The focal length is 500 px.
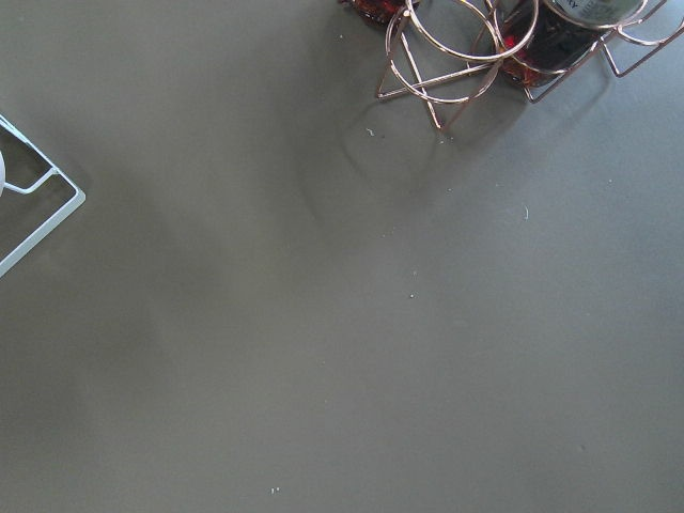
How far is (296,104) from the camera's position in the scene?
0.406 meters

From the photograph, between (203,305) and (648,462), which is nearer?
(203,305)

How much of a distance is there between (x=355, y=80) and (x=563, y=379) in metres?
0.298

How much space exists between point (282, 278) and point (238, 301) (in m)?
0.037

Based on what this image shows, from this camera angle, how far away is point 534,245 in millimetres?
413

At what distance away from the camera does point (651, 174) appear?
17.20 inches

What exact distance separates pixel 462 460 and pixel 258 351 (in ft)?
0.579

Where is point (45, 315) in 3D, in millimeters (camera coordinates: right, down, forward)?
(-215, 41, 359)

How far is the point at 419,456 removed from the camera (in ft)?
1.233

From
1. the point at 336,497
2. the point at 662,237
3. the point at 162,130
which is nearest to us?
the point at 336,497

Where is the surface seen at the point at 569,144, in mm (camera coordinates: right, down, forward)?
(197, -99, 431)

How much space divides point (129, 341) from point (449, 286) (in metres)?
0.247

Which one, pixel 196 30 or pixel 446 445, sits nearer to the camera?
pixel 446 445

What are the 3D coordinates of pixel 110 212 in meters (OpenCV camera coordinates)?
(-0.175, -0.036, 0.375)

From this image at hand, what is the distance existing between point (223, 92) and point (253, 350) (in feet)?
0.677

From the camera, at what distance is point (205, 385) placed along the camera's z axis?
14.37 inches

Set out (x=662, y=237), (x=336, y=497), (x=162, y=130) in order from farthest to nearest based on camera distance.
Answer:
(x=662, y=237) → (x=162, y=130) → (x=336, y=497)

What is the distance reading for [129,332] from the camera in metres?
0.364

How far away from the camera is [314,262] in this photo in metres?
0.389

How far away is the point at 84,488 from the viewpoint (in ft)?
1.132

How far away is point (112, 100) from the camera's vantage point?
38.8cm

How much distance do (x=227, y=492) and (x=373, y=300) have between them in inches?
6.89
